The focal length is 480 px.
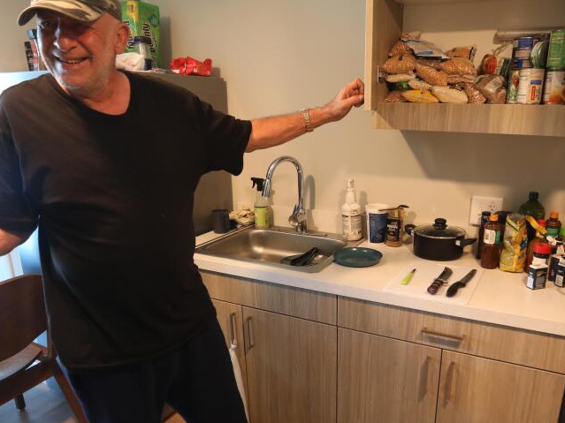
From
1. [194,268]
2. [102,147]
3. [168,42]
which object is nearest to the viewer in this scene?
[102,147]

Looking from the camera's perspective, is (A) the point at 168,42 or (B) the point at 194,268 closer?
(B) the point at 194,268

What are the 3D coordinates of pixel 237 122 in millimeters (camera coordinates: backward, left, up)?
(-1384, 121, 245)

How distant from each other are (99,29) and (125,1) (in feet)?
3.75

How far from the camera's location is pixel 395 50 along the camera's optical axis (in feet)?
5.20

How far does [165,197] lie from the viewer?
1.23m

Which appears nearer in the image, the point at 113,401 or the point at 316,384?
the point at 113,401

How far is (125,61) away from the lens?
1898mm

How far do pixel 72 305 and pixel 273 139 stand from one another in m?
0.71

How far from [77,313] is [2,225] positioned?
27 cm

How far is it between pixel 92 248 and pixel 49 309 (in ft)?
0.73

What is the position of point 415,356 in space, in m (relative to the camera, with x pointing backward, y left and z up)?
(-1.40, -0.41, -0.45)

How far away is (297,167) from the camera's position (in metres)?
1.96

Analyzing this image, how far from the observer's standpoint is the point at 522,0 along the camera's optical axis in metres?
1.53

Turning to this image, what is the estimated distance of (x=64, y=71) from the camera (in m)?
1.11

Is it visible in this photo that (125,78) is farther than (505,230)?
No

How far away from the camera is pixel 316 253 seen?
75.4 inches

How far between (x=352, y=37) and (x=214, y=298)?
1.12 meters

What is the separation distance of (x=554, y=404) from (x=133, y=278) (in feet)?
3.81

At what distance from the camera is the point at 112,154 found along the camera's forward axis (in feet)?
3.77

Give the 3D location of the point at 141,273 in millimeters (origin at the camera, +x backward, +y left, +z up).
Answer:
(-1192, 343, -156)

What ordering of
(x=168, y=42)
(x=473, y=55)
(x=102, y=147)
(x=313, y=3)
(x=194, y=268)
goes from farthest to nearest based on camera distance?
1. (x=168, y=42)
2. (x=313, y=3)
3. (x=473, y=55)
4. (x=194, y=268)
5. (x=102, y=147)

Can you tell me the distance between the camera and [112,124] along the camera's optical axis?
1161 millimetres
